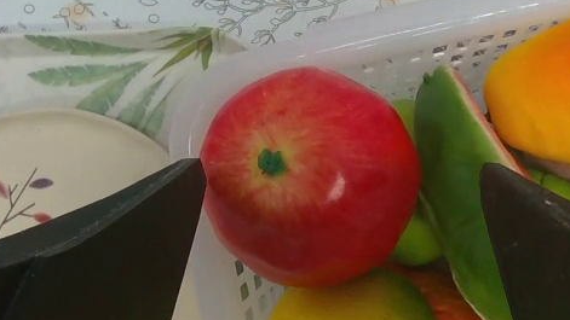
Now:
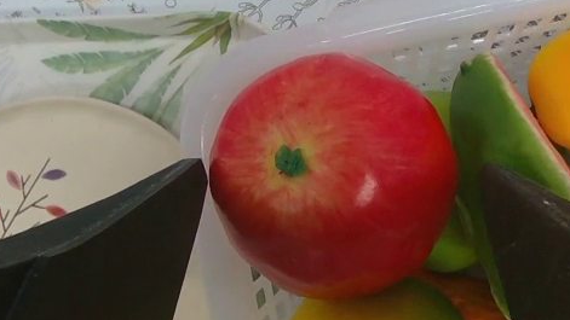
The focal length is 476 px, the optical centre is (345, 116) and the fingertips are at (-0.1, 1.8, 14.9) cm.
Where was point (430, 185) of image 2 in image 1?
[394, 182]
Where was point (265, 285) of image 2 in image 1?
[248, 279]
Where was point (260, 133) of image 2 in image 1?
[244, 138]
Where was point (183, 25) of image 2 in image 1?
[166, 40]
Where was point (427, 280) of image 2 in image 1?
[397, 272]
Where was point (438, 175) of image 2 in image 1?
[402, 173]
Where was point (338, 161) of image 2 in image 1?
[313, 161]
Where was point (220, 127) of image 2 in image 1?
[208, 133]
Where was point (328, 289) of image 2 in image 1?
[306, 276]
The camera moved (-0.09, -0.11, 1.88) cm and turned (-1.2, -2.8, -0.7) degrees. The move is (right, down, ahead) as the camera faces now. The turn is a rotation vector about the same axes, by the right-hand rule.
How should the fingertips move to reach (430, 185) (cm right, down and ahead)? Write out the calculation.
Same point in image 1: (394, 182)
Lens distortion: small
Corrected for the turn = (394, 182) rotated by (1.2, 2.8, 0.7) degrees = (417, 173)
Shift in x = 417 - 430 = -13 px
Pixels from centre = 417 - 345 = 72 px
Depth = (focal length * move right - pixels from centre * move ahead) / shift = (476 * (-0.09) - 72 * 1.88) / (-13) = (-42.84 - 135.36) / (-13) = -178.2 / (-13) = 13.7 cm
Right of the camera = (x - centre x) * depth / focal length = (430 - 345) * 13.7 / 476 = 2.4 cm
Down from the camera = (y - centre y) * depth / focal length = (185 - 116) * 13.7 / 476 = 2.0 cm
From the fingertips = (right, down, depth) - fingertips = (2.4, 2.0, 13.7) - (-0.1, 1.8, 14.9) = (2.5, 0.2, -1.2) cm
Between the fingers? maybe
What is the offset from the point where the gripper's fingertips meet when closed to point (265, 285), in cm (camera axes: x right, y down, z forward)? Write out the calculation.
Same point in image 1: (248, 279)
Lens distortion: small
Corrected for the turn = (248, 279) rotated by (1.2, 2.8, 0.7) degrees = (271, 266)
Shift in y = 266 - 285 = -19 px
Pixels from centre = 266 - 116 = 150 px
Depth = (focal length * move down - pixels from centre * move ahead) / shift = (476 * (-0.11) - 150 * 1.88) / (-19) = (-52.36 - 282) / (-19) = -334.36 / (-19) = 17.6 cm
Right of the camera = (x - centre x) * depth / focal length = (265 - 345) * 17.6 / 476 = -3.0 cm
Down from the camera = (y - centre y) * depth / focal length = (285 - 116) * 17.6 / 476 = 6.2 cm
From the fingertips = (right, down, depth) - fingertips = (-3.0, 6.2, 17.6) - (-0.1, 1.8, 14.9) = (-2.9, 4.4, 2.7) cm
Between the fingers? no
